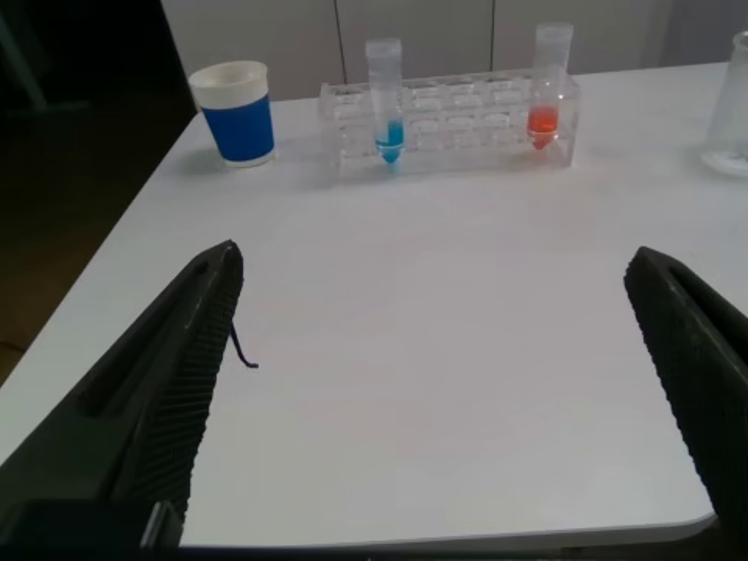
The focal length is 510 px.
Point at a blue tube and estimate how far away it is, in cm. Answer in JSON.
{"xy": [388, 102], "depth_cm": 46.1}
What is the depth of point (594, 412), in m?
0.281
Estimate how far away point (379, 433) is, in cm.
28.3
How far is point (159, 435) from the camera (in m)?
0.074
